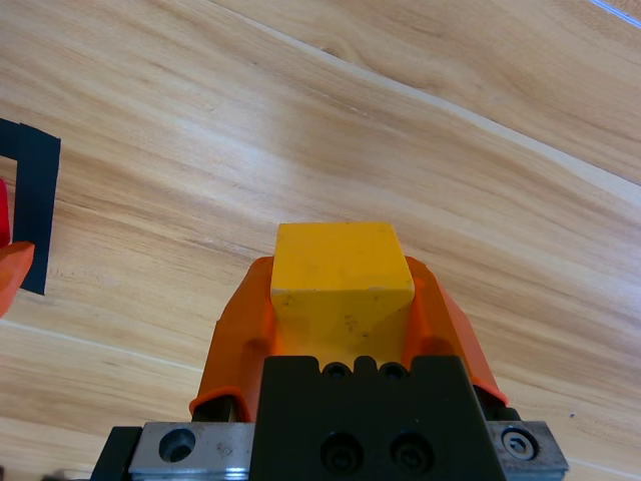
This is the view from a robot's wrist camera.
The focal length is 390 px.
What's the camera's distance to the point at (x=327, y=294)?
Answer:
The distance from the camera to the point at (x=327, y=294) comes out to 11.3 cm.
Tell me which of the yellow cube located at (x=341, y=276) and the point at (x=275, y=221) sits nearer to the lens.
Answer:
Of the yellow cube located at (x=341, y=276) and the point at (x=275, y=221), the shallower in depth is the yellow cube located at (x=341, y=276).
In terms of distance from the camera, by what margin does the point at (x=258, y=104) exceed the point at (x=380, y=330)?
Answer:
The depth of the point at (x=258, y=104) minus the depth of the point at (x=380, y=330) comes out to 7.7 cm.
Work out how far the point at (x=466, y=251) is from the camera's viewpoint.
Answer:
The estimated depth of the point at (x=466, y=251) from the camera is 24.3 cm.
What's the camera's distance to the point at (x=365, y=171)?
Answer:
Along the camera's viewing axis, the point at (x=365, y=171) is 21.7 cm out.
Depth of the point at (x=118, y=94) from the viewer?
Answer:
The depth of the point at (x=118, y=94) is 19.4 cm.
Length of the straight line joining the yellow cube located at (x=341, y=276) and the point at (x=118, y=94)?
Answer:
As the crow flies, the yellow cube located at (x=341, y=276) to the point at (x=118, y=94) is 15.6 cm.
